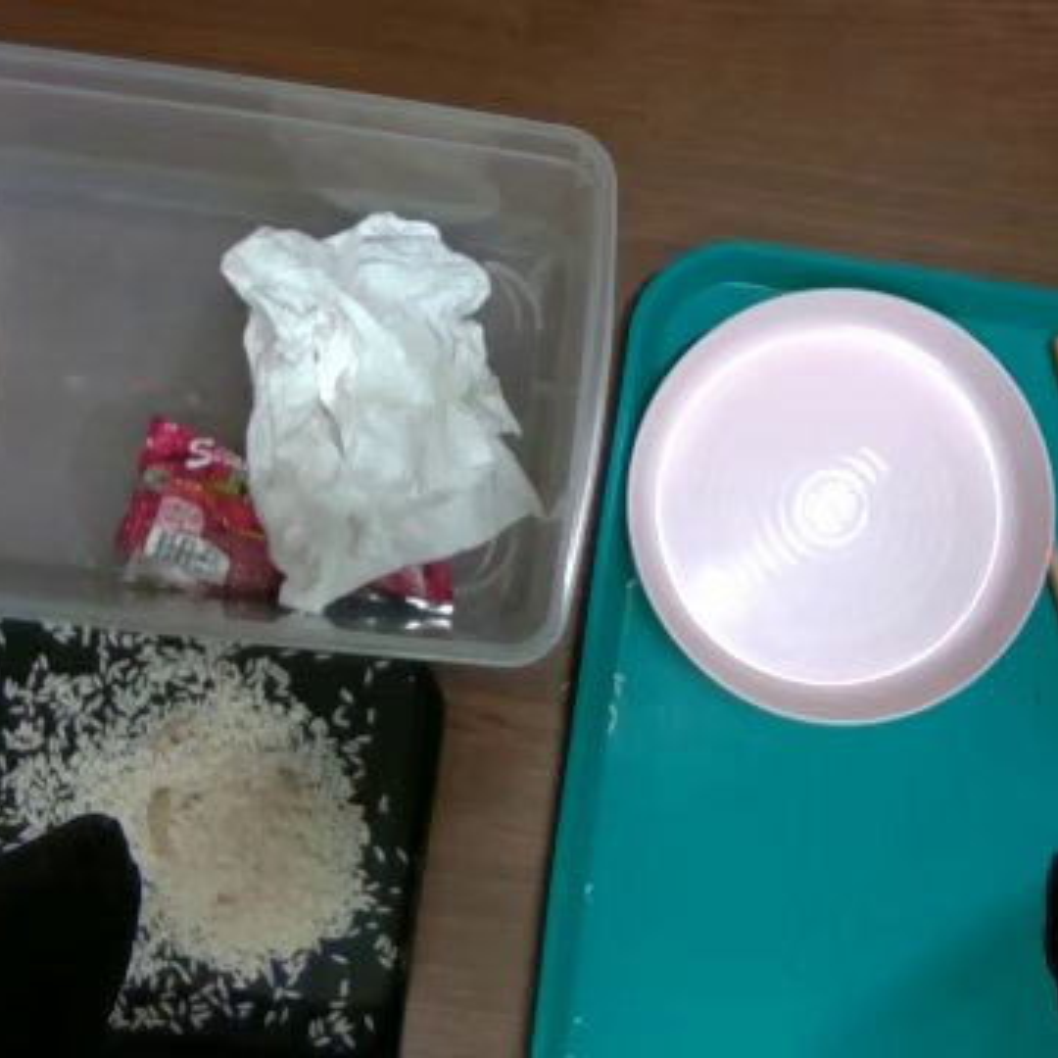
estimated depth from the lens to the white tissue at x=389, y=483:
375 mm
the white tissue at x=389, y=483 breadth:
97 mm
